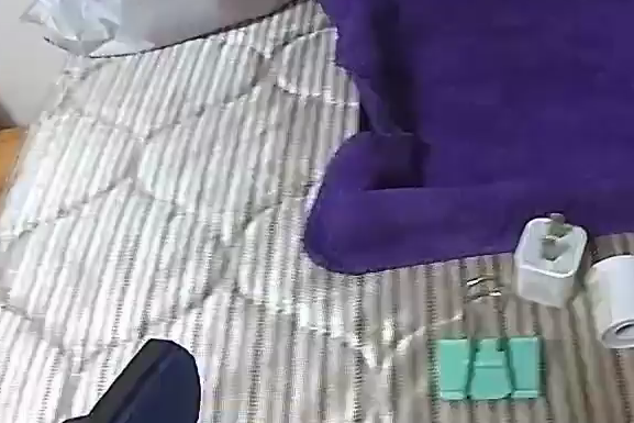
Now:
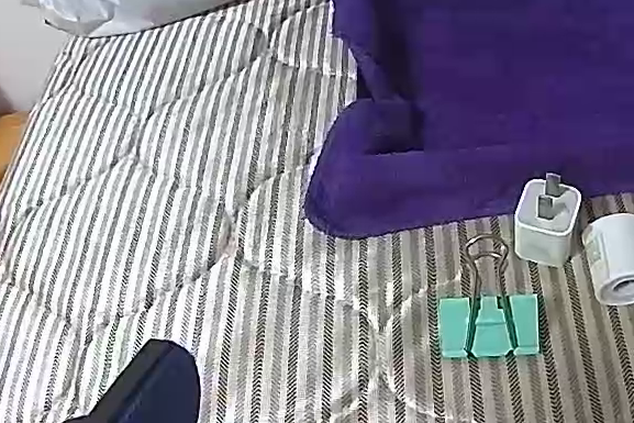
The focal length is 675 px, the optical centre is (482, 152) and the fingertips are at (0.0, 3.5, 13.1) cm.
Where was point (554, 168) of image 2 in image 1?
[558, 207]
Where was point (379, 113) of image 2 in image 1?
[380, 147]
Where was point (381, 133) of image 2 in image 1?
[381, 167]
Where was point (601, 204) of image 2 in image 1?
[605, 245]
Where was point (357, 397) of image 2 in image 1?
out of view
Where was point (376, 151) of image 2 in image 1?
[376, 186]
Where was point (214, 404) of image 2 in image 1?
out of view
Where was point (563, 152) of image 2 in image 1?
[567, 189]
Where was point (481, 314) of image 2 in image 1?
[480, 356]
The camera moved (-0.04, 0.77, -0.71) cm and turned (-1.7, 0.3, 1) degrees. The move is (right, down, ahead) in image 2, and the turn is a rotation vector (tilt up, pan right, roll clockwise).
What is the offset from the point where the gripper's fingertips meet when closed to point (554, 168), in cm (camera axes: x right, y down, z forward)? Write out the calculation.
Same point in image 1: (558, 207)
Lens distortion: small
Without the rotation = (558, 207) rotated by (1.7, -0.3, -1) degrees = (555, 186)
Parallax in y = 186 - 168 = 18 px
Pixels from centre = 186 - 152 = 34 px
Depth = (focal length × move down - pixels from centre × move ahead) / parallax = (675 × 0.77 - 34 × (-0.71)) / 18 = (519.75 - (-24.14)) / 18 = 543.89 / 18 = 30.2 cm
Right of the camera = (x - centre x) × depth / focal length = (554 - 482) × 30.2 / 675 = 3.2 cm
Down from the camera = (y - centre y) × depth / focal length = (168 - 152) × 30.2 / 675 = 0.7 cm
Offset = (right, down, depth) - fingertips = (3.2, 0.7, 30.2) - (0.0, 3.5, 13.1) = (3.2, -2.8, 17.1) cm
Would the fingertips close on that exact spot? no
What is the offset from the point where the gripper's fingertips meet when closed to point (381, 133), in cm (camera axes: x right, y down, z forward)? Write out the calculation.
Same point in image 1: (381, 167)
Lens distortion: small
Without the rotation = (381, 167) rotated by (1.7, -0.3, -1) degrees = (378, 149)
Parallax in y = 149 - 133 = 16 px
Pixels from centre = 149 - 152 = -3 px
Depth = (focal length × move down - pixels from centre × move ahead) / parallax = (675 × 0.77 - (-3) × (-0.71)) / 16 = (519.75 - 2.13) / 16 = 517.62 / 16 = 32.4 cm
Right of the camera = (x - centre x) × depth / focal length = (381 - 482) × 32.4 / 675 = -4.8 cm
Down from the camera = (y - centre y) × depth / focal length = (133 - 152) × 32.4 / 675 = -0.9 cm
Offset = (right, down, depth) - fingertips = (-4.8, -0.9, 32.4) - (0.0, 3.5, 13.1) = (-4.8, -4.4, 19.3) cm
Would the fingertips close on that exact spot? no
